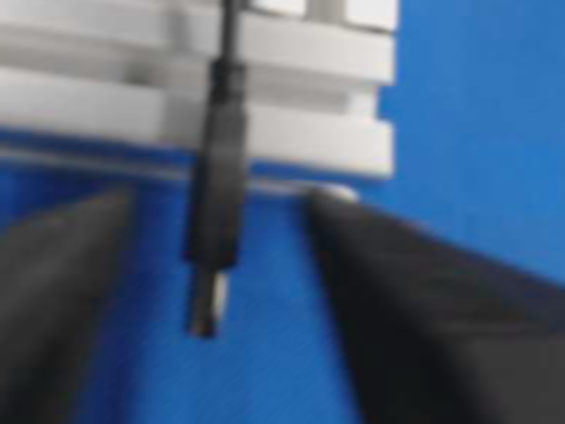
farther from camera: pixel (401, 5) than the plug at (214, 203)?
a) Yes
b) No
a
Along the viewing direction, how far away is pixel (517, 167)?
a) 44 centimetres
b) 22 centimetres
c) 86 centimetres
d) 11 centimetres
b
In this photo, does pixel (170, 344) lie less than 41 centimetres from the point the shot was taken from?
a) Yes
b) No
a
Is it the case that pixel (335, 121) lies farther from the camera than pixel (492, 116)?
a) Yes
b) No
b
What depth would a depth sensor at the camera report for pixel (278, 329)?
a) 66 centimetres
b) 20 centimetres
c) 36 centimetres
b
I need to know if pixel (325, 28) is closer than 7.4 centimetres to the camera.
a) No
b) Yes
a
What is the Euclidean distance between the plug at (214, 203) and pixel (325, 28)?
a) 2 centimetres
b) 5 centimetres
b
